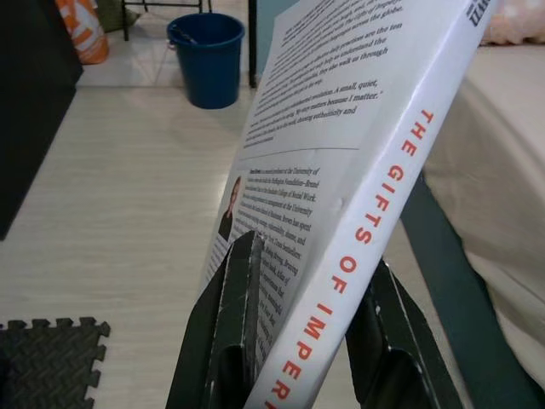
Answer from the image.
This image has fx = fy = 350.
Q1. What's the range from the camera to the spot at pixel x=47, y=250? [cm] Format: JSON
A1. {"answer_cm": 92.1}

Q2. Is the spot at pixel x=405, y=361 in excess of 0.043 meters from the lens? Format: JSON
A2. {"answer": true}

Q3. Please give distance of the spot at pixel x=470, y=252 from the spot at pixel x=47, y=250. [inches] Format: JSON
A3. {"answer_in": 40.4}

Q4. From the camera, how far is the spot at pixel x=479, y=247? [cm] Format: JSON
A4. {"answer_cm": 69.3}

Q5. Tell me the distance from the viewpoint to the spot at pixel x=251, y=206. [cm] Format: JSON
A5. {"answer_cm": 15.1}

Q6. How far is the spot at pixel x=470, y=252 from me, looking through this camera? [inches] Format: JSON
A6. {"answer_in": 28.3}

